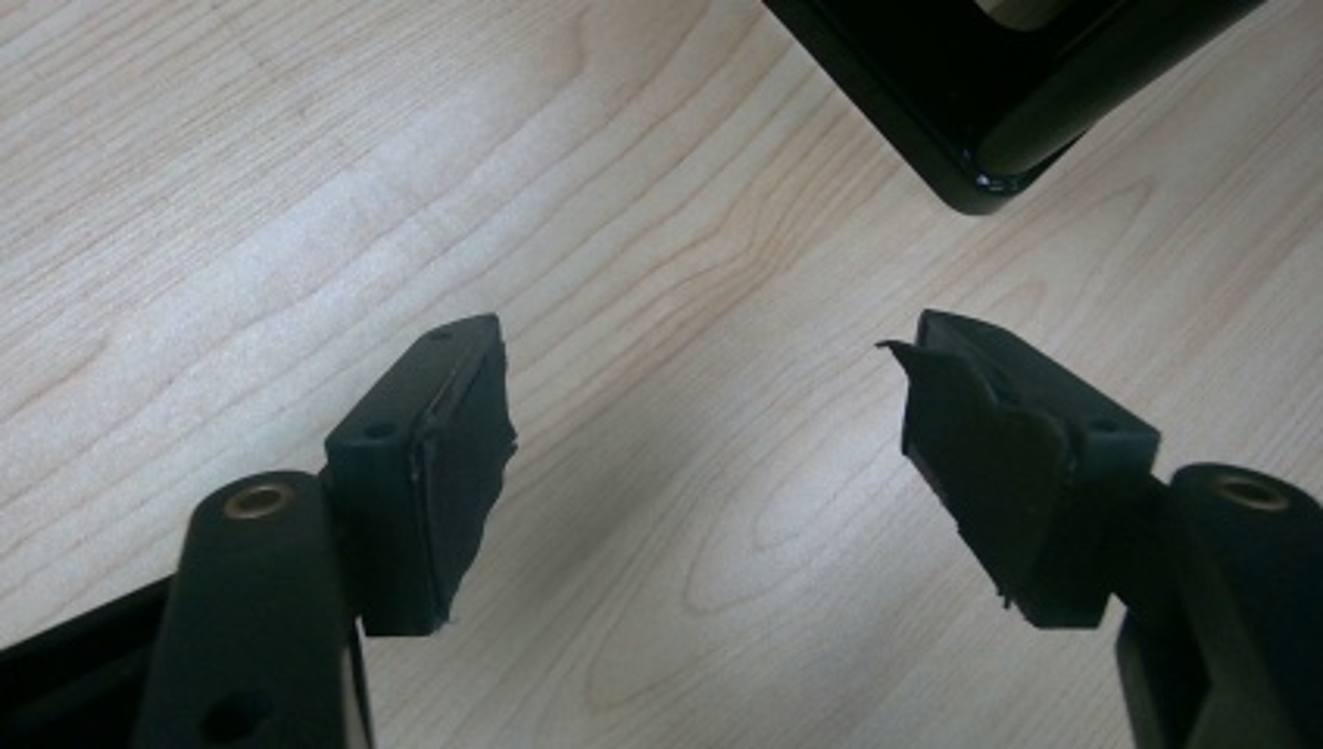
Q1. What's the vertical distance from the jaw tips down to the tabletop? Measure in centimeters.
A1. 5.6 cm

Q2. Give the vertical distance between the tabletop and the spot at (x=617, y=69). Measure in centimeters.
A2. 0.0 cm

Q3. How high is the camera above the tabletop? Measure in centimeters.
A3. 16.0 cm

